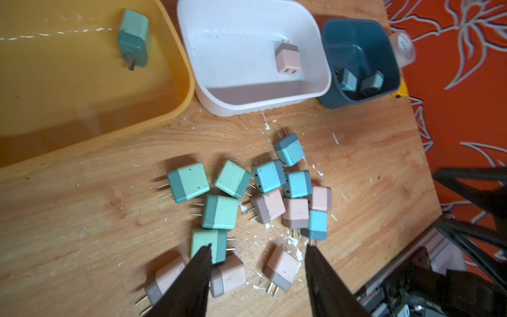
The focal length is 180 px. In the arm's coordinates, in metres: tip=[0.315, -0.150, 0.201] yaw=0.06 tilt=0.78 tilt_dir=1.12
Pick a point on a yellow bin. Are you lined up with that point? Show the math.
Yellow bin: at (74, 98)
Spot straight below the gripper: (205, 215)
Offset right in the picture ≈ -0.156 m
Offset up in the picture ≈ 0.135 m
Picture right, in the arm's axes = (cos(yaw), sin(yaw)) = (cos(0.06), sin(0.06)) = (0.998, 0.060)
Picture up, in the arm's axes = (-sin(yaw), cos(yaw)) = (-0.060, 0.998)
Move = offset right · picture right + offset up · picture up = -0.156 · (0.998, 0.060) + 0.135 · (-0.060, 0.998) = (-0.164, 0.125) m
Target = tip + move = (0.315, -0.150) + (-0.164, 0.125) = (0.151, -0.025) m
Distance to move = √((-0.164)² + 0.125²) = 0.206 m
Lined up (within 0.02 m)? 0.206 ≥ 0.02, so no
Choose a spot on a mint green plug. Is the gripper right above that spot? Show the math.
Mint green plug: at (134, 29)
Spot straight below the gripper: (205, 215)
Offset right in the picture ≈ -0.097 m
Offset up in the picture ≈ 0.212 m
Picture right, in the arm's axes = (cos(yaw), sin(yaw)) = (cos(0.06), sin(0.06)) = (0.998, 0.060)
Picture up, in the arm's axes = (-sin(yaw), cos(yaw)) = (-0.060, 0.998)
Move = offset right · picture right + offset up · picture up = -0.097 · (0.998, 0.060) + 0.212 · (-0.060, 0.998) = (-0.110, 0.206) m
Target = tip + move = (0.315, -0.150) + (-0.110, 0.206) = (0.205, 0.056) m
Distance to move = √((-0.110)² + 0.206²) = 0.234 m
Lined up (within 0.02 m)? 0.234 ≥ 0.02, so no
